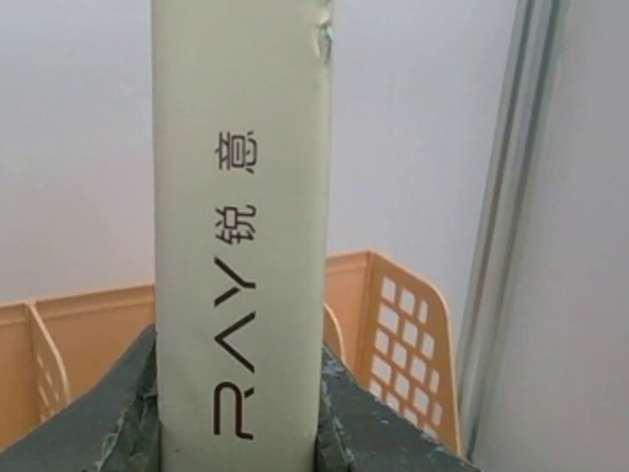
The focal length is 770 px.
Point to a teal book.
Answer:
(239,168)

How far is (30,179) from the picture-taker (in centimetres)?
49.7

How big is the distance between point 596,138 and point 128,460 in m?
0.562

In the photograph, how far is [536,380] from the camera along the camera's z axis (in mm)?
665

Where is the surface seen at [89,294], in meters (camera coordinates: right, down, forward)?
(-0.133, 0.034, 0.443)

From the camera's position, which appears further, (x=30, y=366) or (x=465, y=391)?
(x=465, y=391)

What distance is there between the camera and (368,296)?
1.790 feet

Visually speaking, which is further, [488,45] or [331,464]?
[488,45]

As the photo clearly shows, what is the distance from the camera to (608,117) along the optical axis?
0.575 meters

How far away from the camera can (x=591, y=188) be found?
59.6 cm

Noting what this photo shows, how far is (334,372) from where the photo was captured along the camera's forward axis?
11.3cm

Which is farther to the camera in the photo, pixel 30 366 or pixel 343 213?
pixel 343 213

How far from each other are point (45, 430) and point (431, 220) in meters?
0.587

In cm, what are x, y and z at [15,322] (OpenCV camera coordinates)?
(-16.9, 4.9, 41.7)

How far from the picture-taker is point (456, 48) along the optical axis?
61.3cm

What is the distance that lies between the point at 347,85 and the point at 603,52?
0.185m

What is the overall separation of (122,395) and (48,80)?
426 millimetres

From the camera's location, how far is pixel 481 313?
694 millimetres
